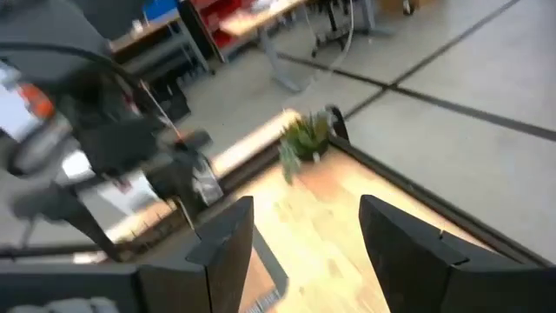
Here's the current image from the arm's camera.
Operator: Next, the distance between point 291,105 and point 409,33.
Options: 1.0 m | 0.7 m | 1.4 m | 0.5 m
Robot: 1.4 m
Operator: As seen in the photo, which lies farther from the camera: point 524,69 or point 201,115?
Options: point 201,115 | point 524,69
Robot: point 201,115
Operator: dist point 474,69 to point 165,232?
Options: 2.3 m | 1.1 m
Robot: 2.3 m
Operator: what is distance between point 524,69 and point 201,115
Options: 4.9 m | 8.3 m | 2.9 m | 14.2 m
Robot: 2.9 m
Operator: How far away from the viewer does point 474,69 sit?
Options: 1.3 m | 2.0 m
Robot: 2.0 m
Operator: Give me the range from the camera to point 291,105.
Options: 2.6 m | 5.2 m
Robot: 2.6 m
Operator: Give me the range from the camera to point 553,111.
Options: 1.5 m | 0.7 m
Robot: 1.5 m
